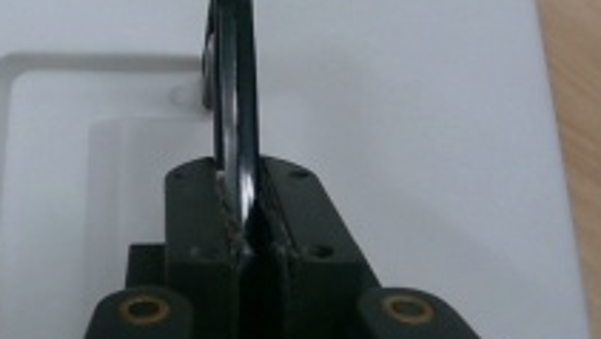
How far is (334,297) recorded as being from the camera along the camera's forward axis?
78 mm

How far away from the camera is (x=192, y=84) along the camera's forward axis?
0.520ft

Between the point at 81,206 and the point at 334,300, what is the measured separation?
8.3 cm

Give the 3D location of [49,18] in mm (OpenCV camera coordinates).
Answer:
(-65, -39, 152)

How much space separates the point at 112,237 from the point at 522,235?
0.096m

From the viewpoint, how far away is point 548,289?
0.152 metres

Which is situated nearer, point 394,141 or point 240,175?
point 240,175

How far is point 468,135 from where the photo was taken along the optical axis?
167 millimetres

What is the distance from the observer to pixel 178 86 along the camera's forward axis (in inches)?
6.20

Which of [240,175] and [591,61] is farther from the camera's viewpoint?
[591,61]

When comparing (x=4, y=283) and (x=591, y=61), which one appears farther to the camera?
(x=591, y=61)

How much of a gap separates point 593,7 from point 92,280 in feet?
0.683

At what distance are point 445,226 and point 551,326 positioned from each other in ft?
0.099

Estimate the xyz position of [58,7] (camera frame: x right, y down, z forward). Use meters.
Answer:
(-0.063, -0.043, 0.153)

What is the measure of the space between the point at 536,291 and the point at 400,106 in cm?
5.4

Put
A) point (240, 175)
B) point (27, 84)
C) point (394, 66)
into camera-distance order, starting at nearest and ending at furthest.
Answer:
point (240, 175) < point (27, 84) < point (394, 66)

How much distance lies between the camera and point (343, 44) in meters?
0.169

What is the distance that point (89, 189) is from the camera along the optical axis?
0.464 feet

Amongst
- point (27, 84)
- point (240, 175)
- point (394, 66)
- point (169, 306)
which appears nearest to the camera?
point (169, 306)

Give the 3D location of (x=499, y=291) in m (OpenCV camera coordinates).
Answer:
(0.043, 0.027, 0.149)

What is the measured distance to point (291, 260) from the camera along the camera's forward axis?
0.252 ft

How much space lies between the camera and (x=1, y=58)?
14.4cm
